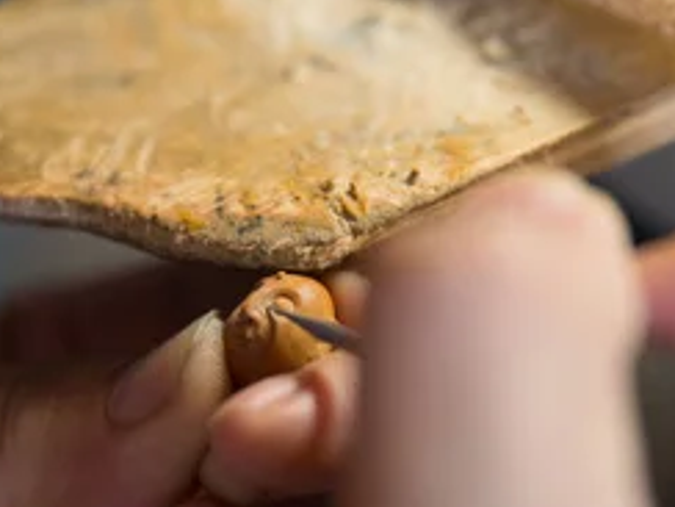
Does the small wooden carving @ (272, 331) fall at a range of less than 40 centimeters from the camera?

Yep

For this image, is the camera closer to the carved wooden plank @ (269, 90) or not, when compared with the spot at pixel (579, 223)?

Nope

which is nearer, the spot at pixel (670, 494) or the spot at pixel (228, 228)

The spot at pixel (670, 494)

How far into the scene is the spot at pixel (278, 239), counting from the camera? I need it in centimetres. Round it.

27 centimeters

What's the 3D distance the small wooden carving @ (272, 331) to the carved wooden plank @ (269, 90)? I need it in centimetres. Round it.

4 centimeters

